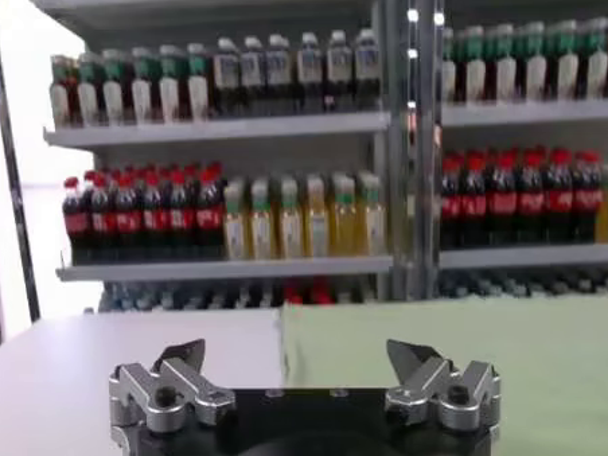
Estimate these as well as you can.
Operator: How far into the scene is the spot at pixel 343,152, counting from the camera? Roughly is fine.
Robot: 1169mm
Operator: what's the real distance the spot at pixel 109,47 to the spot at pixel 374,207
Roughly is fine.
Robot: 771mm
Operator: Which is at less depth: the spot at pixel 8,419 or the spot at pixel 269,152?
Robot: the spot at pixel 8,419
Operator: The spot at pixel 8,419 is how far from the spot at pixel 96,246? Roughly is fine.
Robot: 737mm
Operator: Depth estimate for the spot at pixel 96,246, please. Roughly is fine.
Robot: 1025mm
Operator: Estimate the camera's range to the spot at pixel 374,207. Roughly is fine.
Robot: 1024mm
